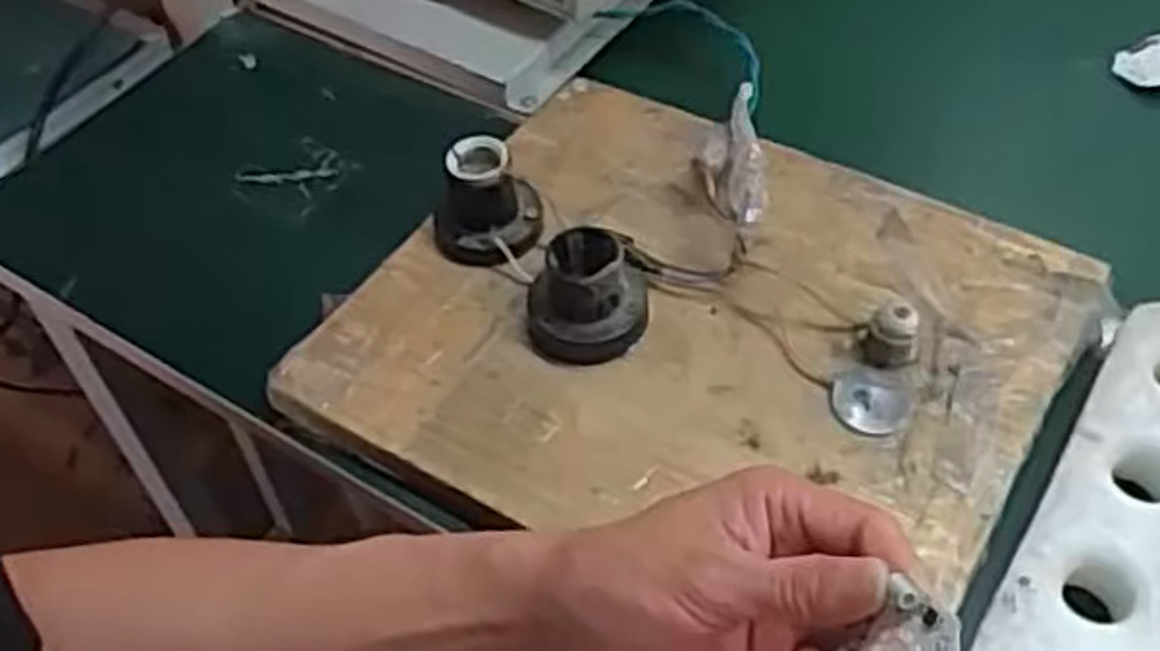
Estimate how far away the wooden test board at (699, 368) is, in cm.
55.4
